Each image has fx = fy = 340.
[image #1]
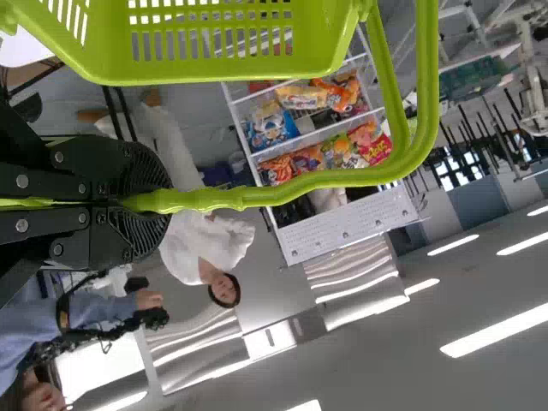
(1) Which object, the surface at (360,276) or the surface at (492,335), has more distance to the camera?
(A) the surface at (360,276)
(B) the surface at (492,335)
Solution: (A)
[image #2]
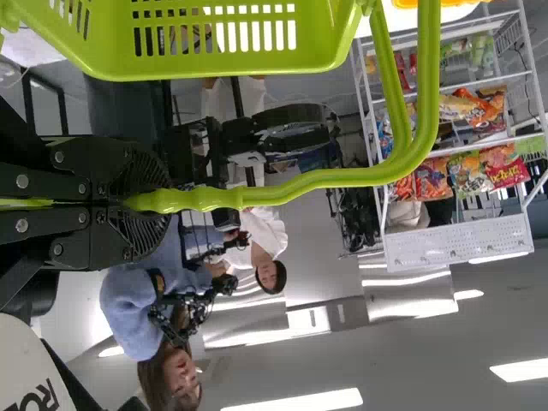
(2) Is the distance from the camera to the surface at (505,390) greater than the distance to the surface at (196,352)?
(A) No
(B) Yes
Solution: (A)
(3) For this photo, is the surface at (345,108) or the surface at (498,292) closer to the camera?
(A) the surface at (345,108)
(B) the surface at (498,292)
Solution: (A)
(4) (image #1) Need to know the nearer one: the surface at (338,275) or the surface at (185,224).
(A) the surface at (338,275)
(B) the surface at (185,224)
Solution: (B)
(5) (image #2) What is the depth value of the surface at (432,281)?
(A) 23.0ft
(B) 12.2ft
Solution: (B)
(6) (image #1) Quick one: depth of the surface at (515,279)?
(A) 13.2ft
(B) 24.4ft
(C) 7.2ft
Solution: (A)
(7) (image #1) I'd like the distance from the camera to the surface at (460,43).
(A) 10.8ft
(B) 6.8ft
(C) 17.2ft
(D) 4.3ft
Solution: (A)
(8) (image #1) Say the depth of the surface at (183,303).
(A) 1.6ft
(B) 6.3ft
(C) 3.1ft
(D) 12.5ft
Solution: (D)
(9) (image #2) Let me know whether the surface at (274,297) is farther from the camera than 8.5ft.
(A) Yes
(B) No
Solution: (A)
